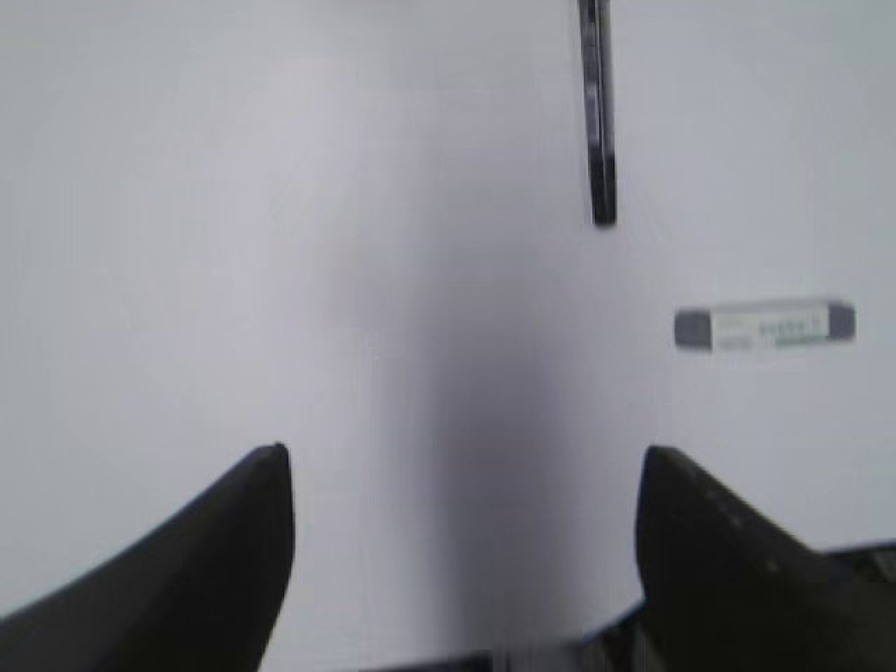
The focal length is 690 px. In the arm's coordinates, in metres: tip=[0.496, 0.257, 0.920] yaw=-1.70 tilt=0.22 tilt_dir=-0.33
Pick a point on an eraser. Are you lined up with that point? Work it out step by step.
Eraser: at (762, 324)
Going straight down, the gripper lands at: (440, 345)
Offset right in the picture ≈ 0.120 m
Offset up in the picture ≈ 0.010 m
Picture right, in the arm's axes = (cos(yaw), sin(yaw)) = (cos(-1.70), sin(-1.70)) = (-0.129, -0.992)
Picture up, in the arm's axes = (-sin(yaw), cos(yaw)) = (0.992, -0.129)
Move = offset right × picture right + offset up × picture up = 0.120 × (-0.129, -0.992) + 0.010 × (0.992, -0.129) = (-0.006, -0.120) m
New position = tip + move = (0.496, 0.257) + (-0.006, -0.120) = (0.490, 0.137) m
Length of the move = √((-0.006)² + (-0.120)²) = 0.120 m
Lined up (within 0.02 m)? 0.120 ≥ 0.02, so no
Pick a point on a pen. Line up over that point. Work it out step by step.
Pen: at (604, 112)
Going straight down, the gripper lands at: (440, 345)
Offset right in the picture ≈ 0.056 m
Offset up in the picture ≈ 0.086 m
Picture right, in the arm's axes = (cos(yaw), sin(yaw)) = (cos(-1.70), sin(-1.70)) = (-0.129, -0.992)
Picture up, in the arm's axes = (-sin(yaw), cos(yaw)) = (0.992, -0.129)
Move = offset right × picture right + offset up × picture up = 0.056 × (-0.129, -0.992) + 0.086 × (0.992, -0.129) = (0.078, -0.067) m
New position = tip + move = (0.496, 0.257) + (0.078, -0.067) = (0.574, 0.190) m
Length of the move = √(0.078² + (-0.067)²) = 0.103 m
Already lined up (within 0.02 m)? 0.103 ≥ 0.02, so no
